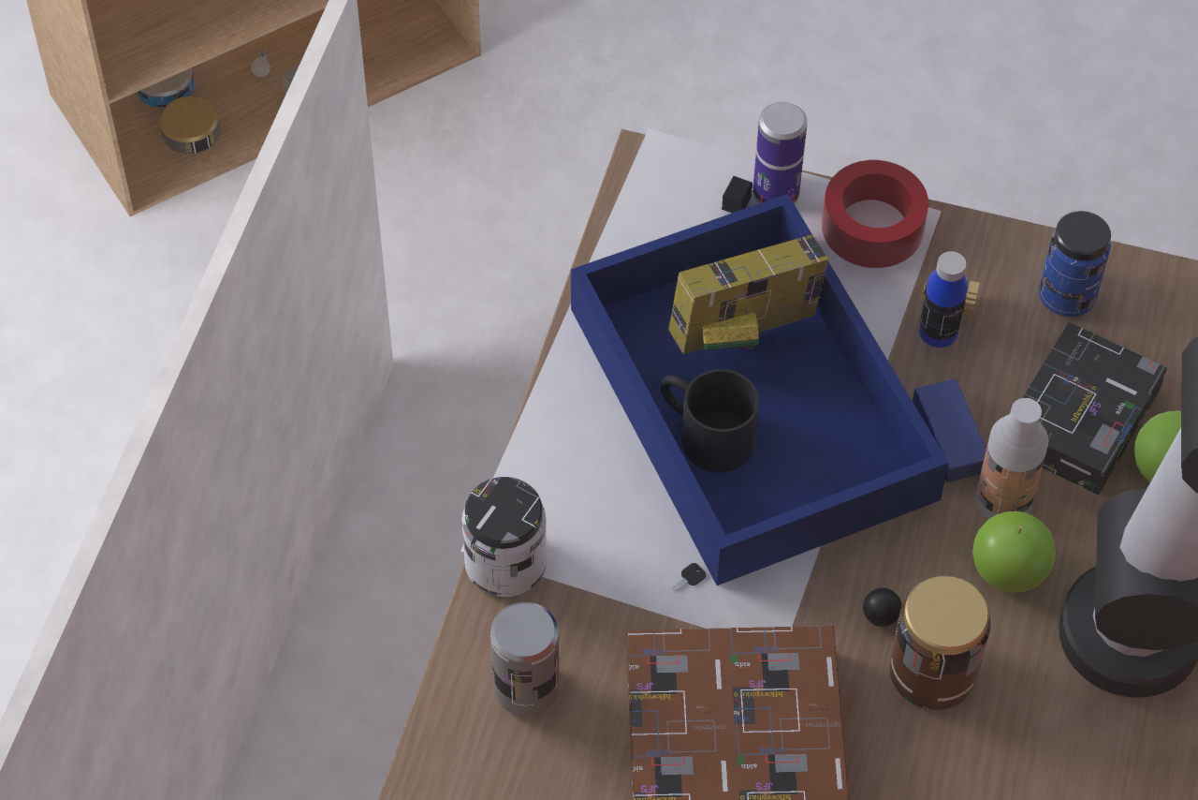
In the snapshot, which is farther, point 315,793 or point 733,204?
point 315,793

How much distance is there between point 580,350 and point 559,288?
2.718ft

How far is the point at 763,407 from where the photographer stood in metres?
2.890

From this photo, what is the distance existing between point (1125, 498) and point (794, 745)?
1.321 feet

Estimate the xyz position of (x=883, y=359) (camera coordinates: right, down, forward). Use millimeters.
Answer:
(301, -43, 2838)

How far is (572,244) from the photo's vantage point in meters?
3.796

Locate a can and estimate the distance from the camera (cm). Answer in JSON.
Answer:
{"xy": [525, 659], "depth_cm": 258.8}

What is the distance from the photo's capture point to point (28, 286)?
12.302ft

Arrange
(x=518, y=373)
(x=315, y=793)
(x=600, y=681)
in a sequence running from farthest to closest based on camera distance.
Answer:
(x=518, y=373) → (x=315, y=793) → (x=600, y=681)

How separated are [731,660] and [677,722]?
8.7cm

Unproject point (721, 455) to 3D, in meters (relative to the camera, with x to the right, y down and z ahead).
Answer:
(0.128, 0.058, 2.816)

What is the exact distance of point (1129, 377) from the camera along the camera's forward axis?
2865mm

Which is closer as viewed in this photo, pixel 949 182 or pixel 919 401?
pixel 919 401

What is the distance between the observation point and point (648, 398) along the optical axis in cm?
280.8

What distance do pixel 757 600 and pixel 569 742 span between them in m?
0.251

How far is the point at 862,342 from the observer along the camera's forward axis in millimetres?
2855

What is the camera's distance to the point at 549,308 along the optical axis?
3.735 meters

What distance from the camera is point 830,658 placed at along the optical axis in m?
2.665
